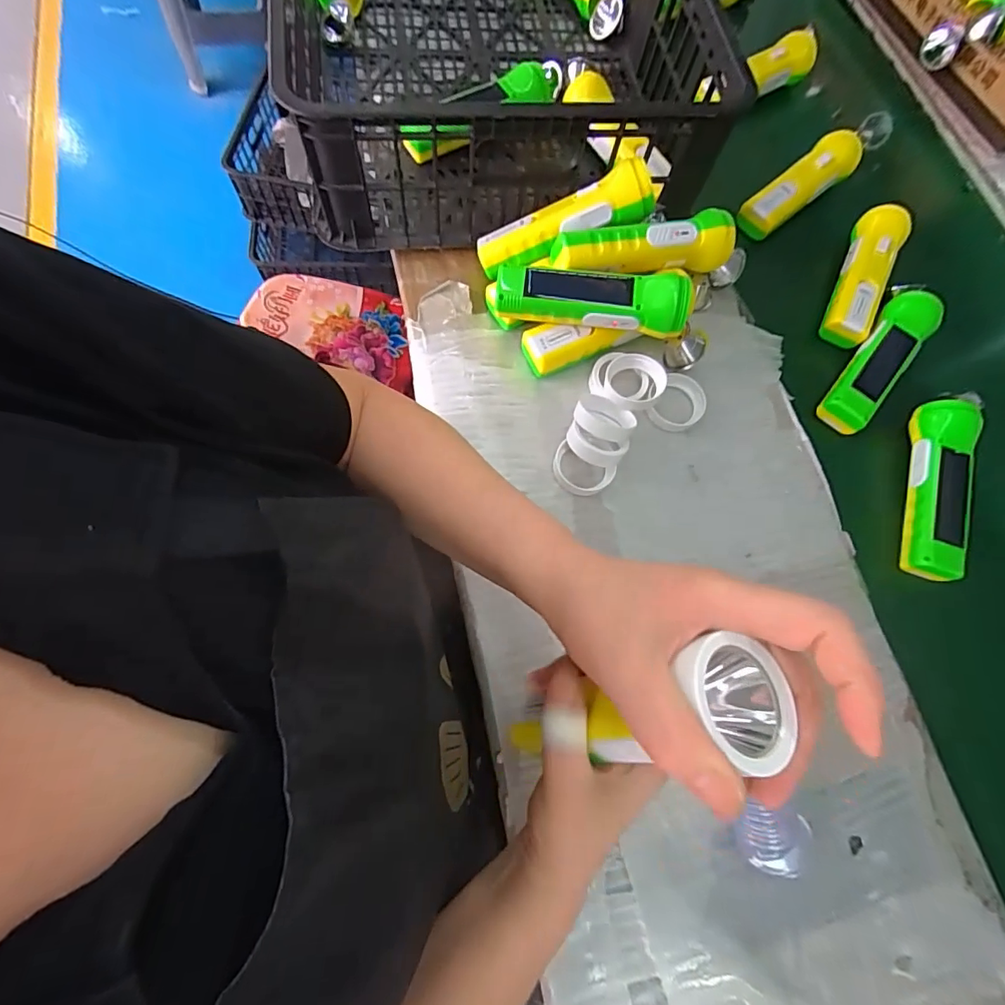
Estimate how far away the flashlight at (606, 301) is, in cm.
42.7
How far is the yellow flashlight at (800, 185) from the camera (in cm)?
52.8
